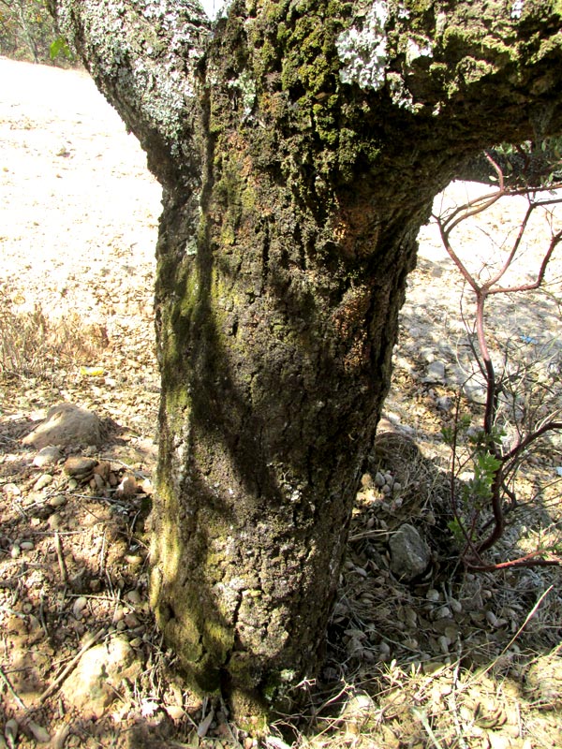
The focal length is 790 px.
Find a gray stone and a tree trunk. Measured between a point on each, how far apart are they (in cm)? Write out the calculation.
Gray stone: pixel (66, 428), depth: about 160.5 cm
Tree trunk: pixel (263, 411), depth: about 106.2 cm
Difference across the image: about 41.4 cm
Depth difference = 160.5 - 106.2 = 54.3 cm
Distance = sqrt(difference across the image^2 + depth difference^2) = sqrt(41.4^2 + 54.3^2) = 68.3 cm
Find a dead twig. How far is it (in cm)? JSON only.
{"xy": [61, 558], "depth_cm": 134.8}
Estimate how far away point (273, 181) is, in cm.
95.0
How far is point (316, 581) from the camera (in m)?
1.19
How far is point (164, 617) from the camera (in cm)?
127.4
